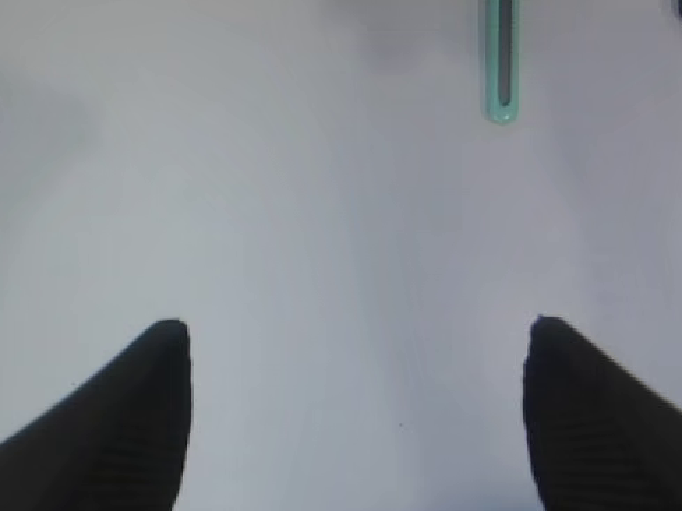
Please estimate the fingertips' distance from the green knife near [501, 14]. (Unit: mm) 264 millimeters
